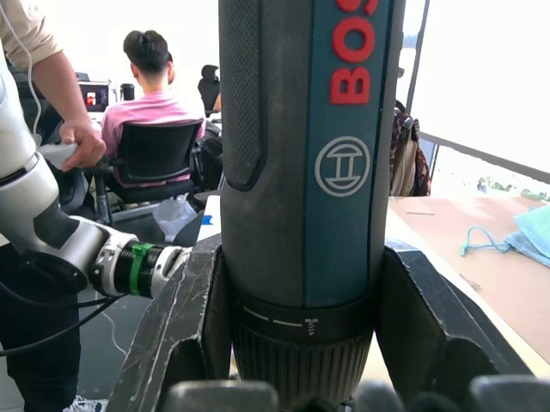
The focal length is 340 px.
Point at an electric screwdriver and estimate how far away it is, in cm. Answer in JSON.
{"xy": [308, 66], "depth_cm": 5.7}
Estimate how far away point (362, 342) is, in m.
0.08
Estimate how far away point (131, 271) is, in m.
0.34
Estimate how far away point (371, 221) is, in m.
0.07
